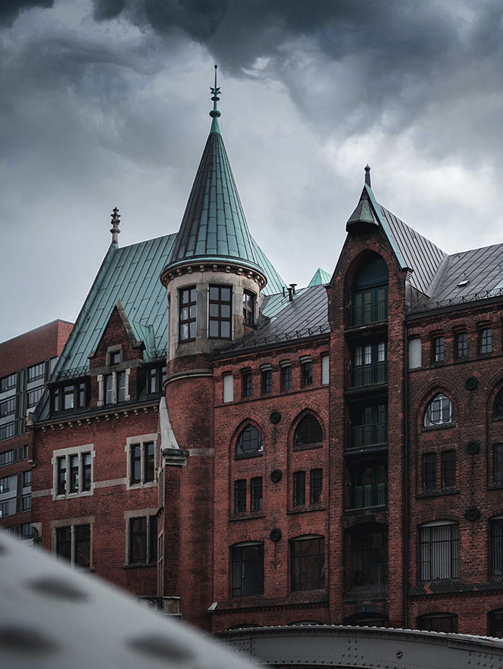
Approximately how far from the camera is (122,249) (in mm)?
57546

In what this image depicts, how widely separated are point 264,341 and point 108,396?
28.6 ft

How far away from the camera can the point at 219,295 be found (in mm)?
45233

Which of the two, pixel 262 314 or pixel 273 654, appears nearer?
pixel 273 654

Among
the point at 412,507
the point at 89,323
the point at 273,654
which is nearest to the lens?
the point at 273,654

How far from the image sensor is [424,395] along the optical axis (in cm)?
3789

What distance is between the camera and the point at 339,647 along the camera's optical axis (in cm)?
1961

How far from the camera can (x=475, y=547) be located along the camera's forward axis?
3543 cm

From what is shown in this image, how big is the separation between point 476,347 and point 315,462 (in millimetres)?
7199

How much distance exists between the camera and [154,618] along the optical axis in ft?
4.32

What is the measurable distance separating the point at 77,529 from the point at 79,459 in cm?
305

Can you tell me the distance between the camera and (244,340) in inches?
1756

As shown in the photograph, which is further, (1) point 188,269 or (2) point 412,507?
(1) point 188,269

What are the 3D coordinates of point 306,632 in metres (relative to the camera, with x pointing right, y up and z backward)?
(1.01, -5.48, -20.29)

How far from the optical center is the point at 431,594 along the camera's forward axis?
118 ft

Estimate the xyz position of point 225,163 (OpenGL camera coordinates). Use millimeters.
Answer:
(-1148, 7422, -48735)

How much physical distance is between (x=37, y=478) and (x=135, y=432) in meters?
6.15

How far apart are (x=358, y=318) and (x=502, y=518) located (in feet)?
31.0

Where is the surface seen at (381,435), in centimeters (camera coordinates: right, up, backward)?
(454, -352, -3886)

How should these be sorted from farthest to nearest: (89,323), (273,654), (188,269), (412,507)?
1. (89,323)
2. (188,269)
3. (412,507)
4. (273,654)

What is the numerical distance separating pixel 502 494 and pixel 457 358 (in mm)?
5025

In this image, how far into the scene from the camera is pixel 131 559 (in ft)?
148
